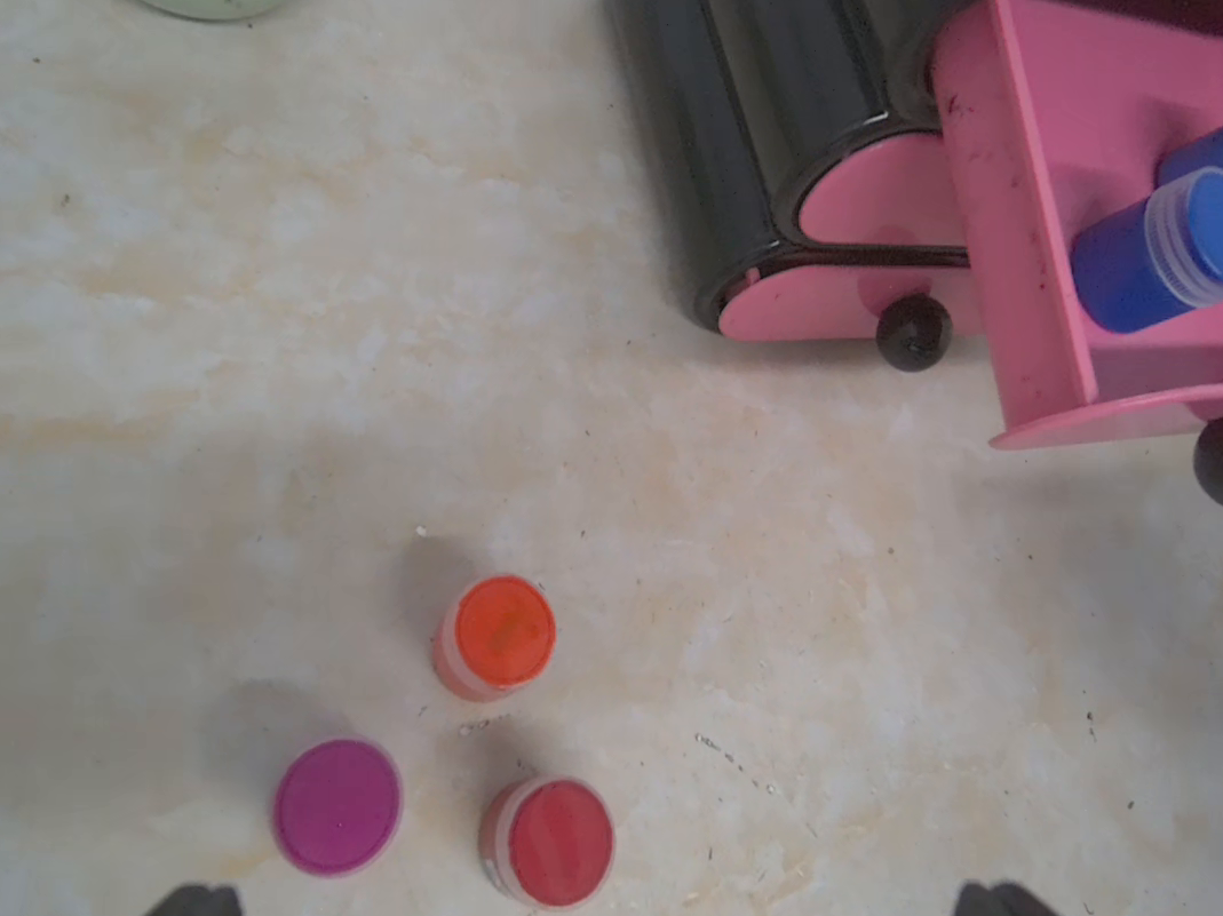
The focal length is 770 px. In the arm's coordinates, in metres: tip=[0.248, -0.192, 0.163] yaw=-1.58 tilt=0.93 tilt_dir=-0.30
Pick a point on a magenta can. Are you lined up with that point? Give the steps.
Magenta can: at (336, 805)
Going straight down, the gripper lands at: (385, 854)
Gap right in the image ~ -0.018 m
Gap up in the image ~ 0.012 m
Image right, in the arm's axes = (cos(yaw), sin(yaw)) = (cos(-1.58), sin(-1.58)) = (-0.009, -1.000)
Image up, in the arm's axes = (-sin(yaw), cos(yaw)) = (1.000, -0.009)
Move = gap right * image right + gap up * image up = -0.018 * (-0.009, -1.000) + 0.012 * (1.000, -0.009) = (0.012, 0.018) m
Target = tip + move = (0.248, -0.192) + (0.012, 0.018) = (0.260, -0.174) m
Distance to move = sqrt(0.012**2 + 0.018**2) = 0.022 m
Lined up (within 0.02 m)? 0.022 >= 0.02, so no
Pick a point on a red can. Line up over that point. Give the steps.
Red can: at (550, 841)
Going straight down, the gripper lands at: (385, 854)
Gap right in the image ~ 0.039 m
Gap up in the image ~ 0.004 m
Image right, in the arm's axes = (cos(yaw), sin(yaw)) = (cos(-1.58), sin(-1.58)) = (-0.009, -1.000)
Image up, in the arm's axes = (-sin(yaw), cos(yaw)) = (1.000, -0.009)
Move = gap right * image right + gap up * image up = 0.039 * (-0.009, -1.000) + 0.004 * (1.000, -0.009) = (0.004, -0.039) m
Target = tip + move = (0.248, -0.192) + (0.004, -0.039) = (0.252, -0.231) m
Distance to move = sqrt(0.004**2 + (-0.039)**2) = 0.039 m
Lined up before moving (within 0.02 m)? 0.039 >= 0.02, so no
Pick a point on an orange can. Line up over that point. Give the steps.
Orange can: at (497, 634)
Going straight down, the gripper lands at: (385, 854)
Gap right in the image ~ 0.021 m
Gap up in the image ~ 0.055 m
Image right, in the arm's axes = (cos(yaw), sin(yaw)) = (cos(-1.58), sin(-1.58)) = (-0.009, -1.000)
Image up, in the arm's axes = (-sin(yaw), cos(yaw)) = (1.000, -0.009)
Move = gap right * image right + gap up * image up = 0.021 * (-0.009, -1.000) + 0.055 * (1.000, -0.009) = (0.055, -0.021) m
Target = tip + move = (0.248, -0.192) + (0.055, -0.021) = (0.303, -0.213) m
Distance to move = sqrt(0.055**2 + (-0.021)**2) = 0.059 m
Lined up before moving (within 0.02 m)? 0.059 >= 0.02, so no
